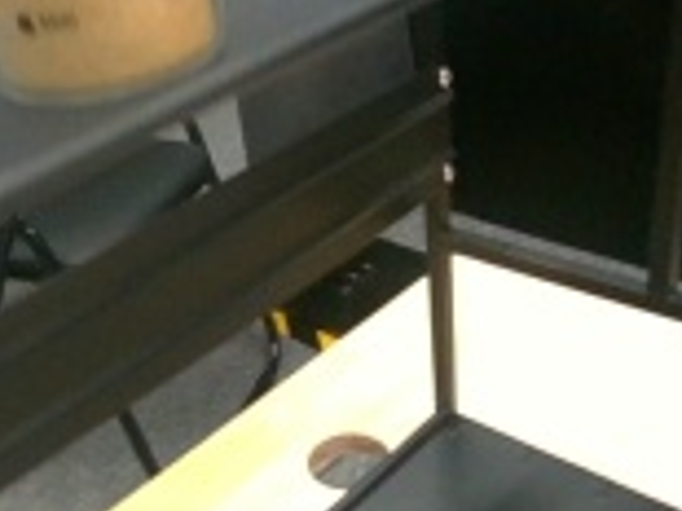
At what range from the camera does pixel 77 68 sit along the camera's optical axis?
0.680ft

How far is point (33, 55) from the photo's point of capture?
207 mm

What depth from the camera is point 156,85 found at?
217 millimetres

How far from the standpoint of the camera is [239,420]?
580 mm

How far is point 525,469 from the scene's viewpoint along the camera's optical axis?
0.51 meters

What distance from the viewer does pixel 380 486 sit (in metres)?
0.51

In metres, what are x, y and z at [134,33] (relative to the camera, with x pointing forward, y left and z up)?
(0.209, 0.046, 0.049)

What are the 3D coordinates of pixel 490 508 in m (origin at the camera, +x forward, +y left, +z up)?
(0.490, -0.074, -0.129)

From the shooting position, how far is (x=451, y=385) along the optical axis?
21.71 inches

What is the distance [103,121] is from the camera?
20.2cm

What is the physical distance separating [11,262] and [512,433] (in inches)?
35.05

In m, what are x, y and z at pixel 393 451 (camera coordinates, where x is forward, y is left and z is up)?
(0.522, -0.027, -0.107)

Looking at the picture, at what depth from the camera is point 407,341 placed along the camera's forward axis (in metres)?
0.64
